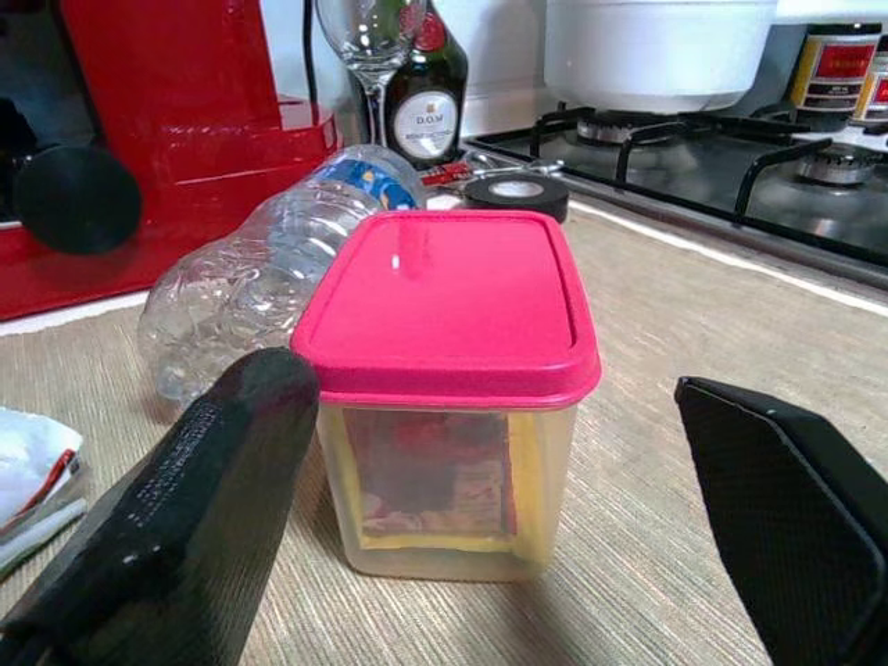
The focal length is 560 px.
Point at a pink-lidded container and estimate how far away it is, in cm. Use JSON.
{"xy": [451, 396], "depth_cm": 11.3}
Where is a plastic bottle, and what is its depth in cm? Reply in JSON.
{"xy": [265, 271], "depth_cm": 18.7}
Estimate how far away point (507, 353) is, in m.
0.116
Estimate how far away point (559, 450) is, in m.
0.123
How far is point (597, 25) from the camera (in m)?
0.469
